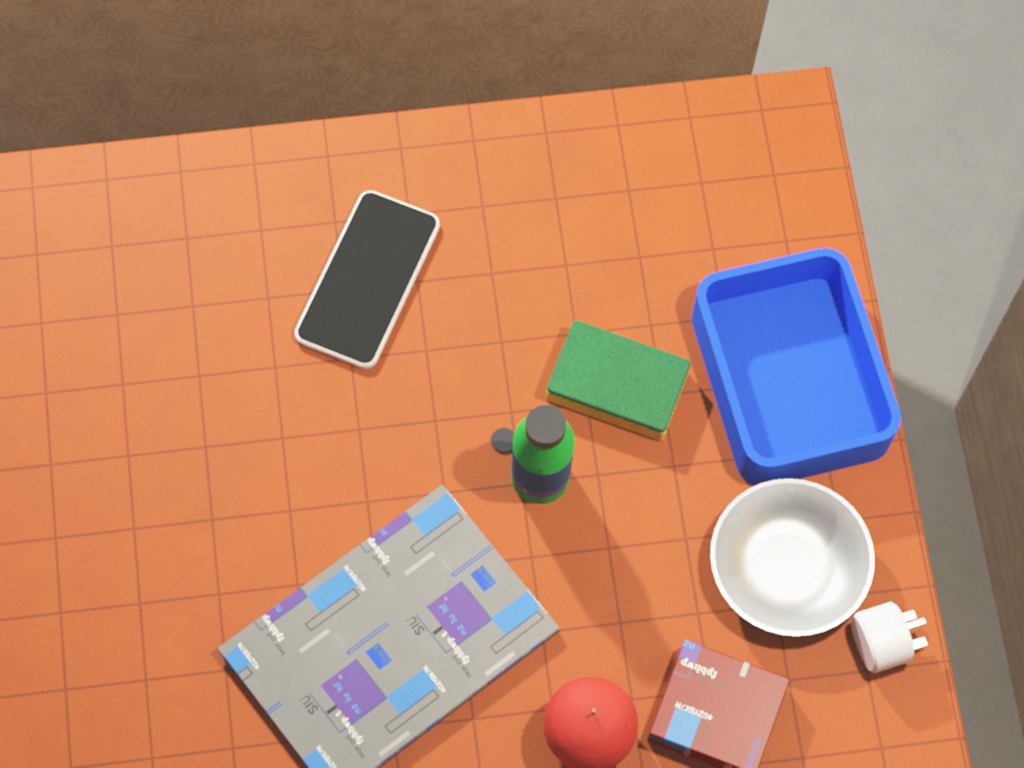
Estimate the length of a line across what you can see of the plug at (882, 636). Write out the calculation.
Physical size ≈ 5.4 cm
Endpoints: (857, 645), (925, 623)
Size in the image = √((925 − 857)² + (645 − 623)²) = 71 px
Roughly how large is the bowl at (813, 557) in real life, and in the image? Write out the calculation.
Physical size ≈ 12.2 cm
Endpoints: (711, 557), (873, 557)
Size in the image = 873 − 711 = 162 px
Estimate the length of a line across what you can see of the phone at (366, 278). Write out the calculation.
Physical size ≈ 6.9 cm
Endpoints: (328, 261), (406, 297)
Size in the image = √((406 − 328)² + (297 − 261)²) = 86 px
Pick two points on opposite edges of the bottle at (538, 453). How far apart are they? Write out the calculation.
Physical size ≈ 4.4 cm
Endpoints: (512, 451), (572, 456)
Size in the image = √((572 − 512)² + (456 − 451)²) = 60 px
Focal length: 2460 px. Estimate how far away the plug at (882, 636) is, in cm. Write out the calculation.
Depth = focal length × physical size / size in the image = 2460 × 5.4 / 71 = 187.1 cm
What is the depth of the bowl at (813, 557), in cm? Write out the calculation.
Depth = focal length × physical size / size in the image = 2460 × 12.2 / 162 = 185.3 cm
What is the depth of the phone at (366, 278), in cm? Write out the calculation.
Depth = focal length × physical size / size in the image = 2460 × 6.9 / 86 = 197.4 cm
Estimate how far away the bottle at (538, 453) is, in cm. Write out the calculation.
Depth = focal length × physical size / size in the image = 2460 × 4.4 / 60 = 180.4 cm
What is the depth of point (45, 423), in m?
1.908
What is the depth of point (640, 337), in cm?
194.6
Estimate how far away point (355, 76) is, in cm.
236.0
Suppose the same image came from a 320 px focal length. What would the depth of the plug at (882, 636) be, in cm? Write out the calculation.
Depth = focal length × physical size / size in the image = 320 × 5.4 / 71 = 24.3 cm
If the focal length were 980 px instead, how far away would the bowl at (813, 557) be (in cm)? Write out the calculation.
Depth = focal length × physical size / size in the image = 980 × 12.2 / 162 = 73.8 cm
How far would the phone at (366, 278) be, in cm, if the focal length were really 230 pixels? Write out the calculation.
Depth = focal length × physical size / size in the image = 230 × 6.9 / 86 = 18.5 cm
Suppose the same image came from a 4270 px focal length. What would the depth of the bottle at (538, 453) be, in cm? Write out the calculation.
Depth = focal length × physical size / size in the image = 4270 × 4.4 / 60 = 313.1 cm
